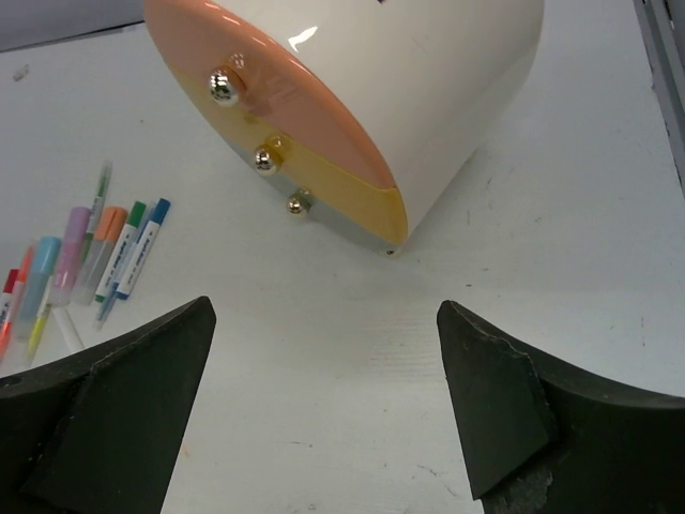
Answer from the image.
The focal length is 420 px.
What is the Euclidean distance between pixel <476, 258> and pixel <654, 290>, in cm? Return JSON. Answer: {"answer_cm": 14.7}
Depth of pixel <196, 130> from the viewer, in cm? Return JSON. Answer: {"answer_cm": 52.1}
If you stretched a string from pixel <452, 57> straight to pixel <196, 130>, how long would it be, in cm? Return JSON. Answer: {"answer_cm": 37.3}
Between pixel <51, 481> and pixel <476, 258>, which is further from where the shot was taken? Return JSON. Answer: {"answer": "pixel <476, 258>"}
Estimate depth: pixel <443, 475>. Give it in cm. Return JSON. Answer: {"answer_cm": 33.8}
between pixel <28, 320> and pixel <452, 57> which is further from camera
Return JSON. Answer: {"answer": "pixel <28, 320>"}
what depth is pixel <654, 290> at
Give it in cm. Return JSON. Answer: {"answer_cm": 35.2}
